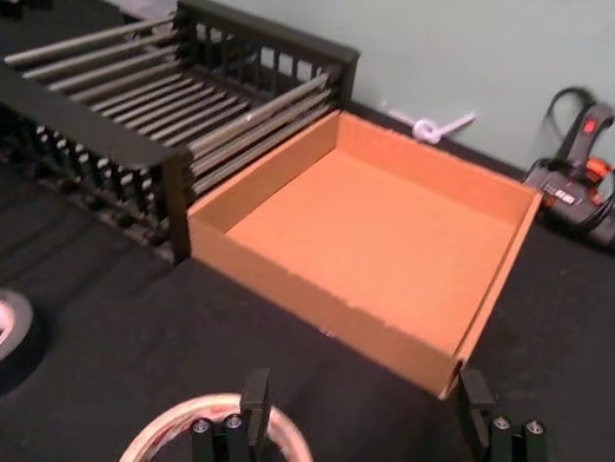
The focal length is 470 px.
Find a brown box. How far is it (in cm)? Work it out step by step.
Location: (383, 238)
Edges: (249, 167), (496, 298)
Span in pixels = √((496 - 249)² + (298 - 167)²) = 280 px
True span ≈ 20.0 cm
Distance from the camera = focal length × true span / span in pixels = 470 × 20.0 / 280 = 33.6 cm
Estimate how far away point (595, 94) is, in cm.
41.1
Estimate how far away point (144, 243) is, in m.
0.326
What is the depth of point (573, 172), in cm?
39.2
